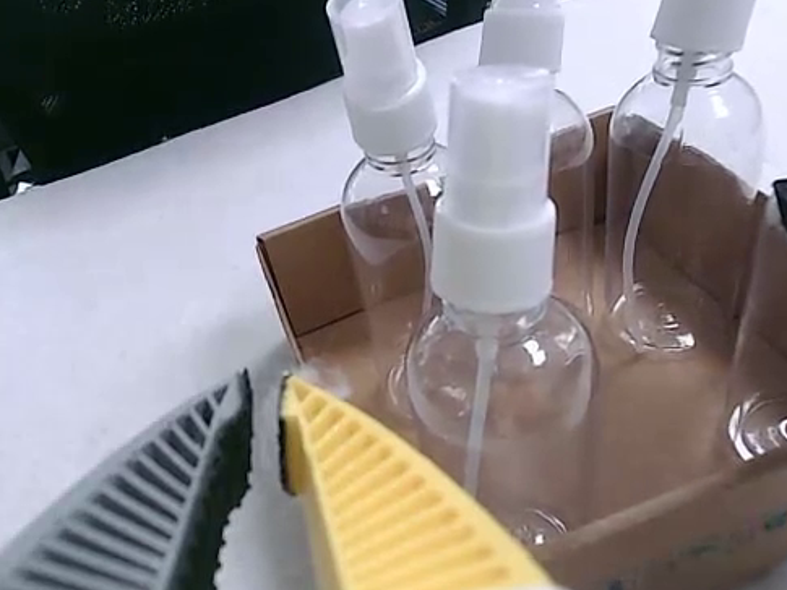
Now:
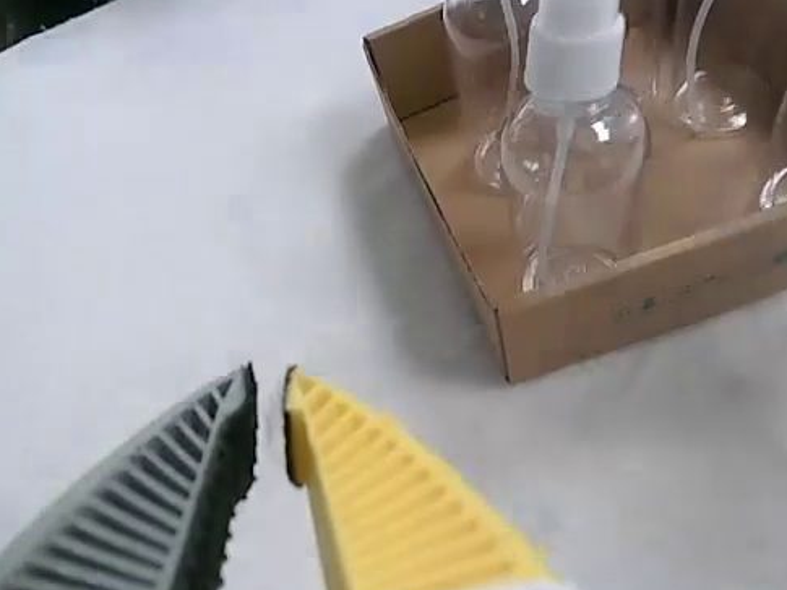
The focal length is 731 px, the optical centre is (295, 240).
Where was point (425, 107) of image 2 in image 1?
[327, 322]
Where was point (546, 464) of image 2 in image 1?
out of view
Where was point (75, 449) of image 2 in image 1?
out of view
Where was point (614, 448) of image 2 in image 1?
out of view
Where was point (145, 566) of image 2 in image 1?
on the gripper
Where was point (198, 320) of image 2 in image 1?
hidden
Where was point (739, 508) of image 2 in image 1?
out of view
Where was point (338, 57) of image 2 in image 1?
[235, 262]
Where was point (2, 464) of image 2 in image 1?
out of view
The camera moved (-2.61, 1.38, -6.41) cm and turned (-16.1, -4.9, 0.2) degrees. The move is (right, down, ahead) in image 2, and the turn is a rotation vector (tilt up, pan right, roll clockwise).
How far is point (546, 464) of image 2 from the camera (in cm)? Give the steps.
In image 1: out of view, so can't triangulate
Depth: about 28.9 cm
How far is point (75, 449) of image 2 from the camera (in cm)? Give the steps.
In image 1: out of view, so can't triangulate
Depth: about 36.2 cm
